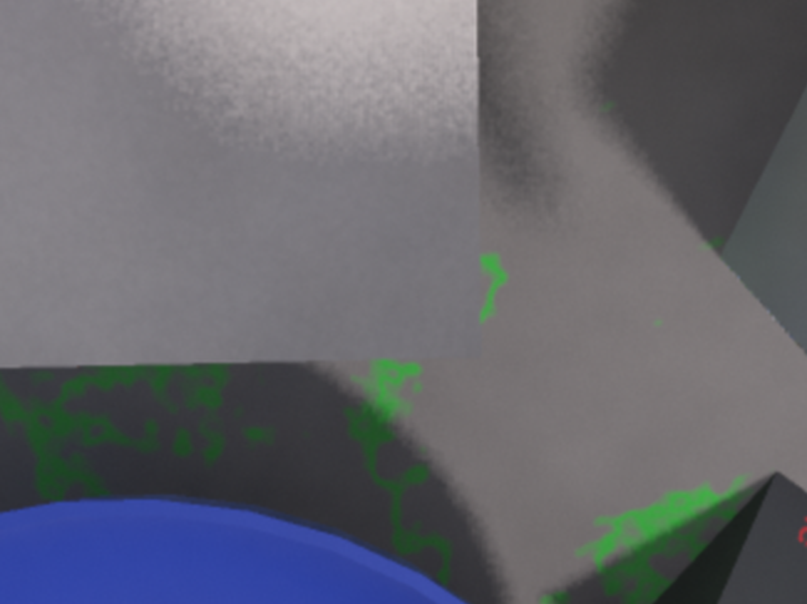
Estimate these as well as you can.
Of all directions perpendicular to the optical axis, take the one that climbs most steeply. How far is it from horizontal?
Around 18°
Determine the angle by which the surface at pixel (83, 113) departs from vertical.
Around 90°
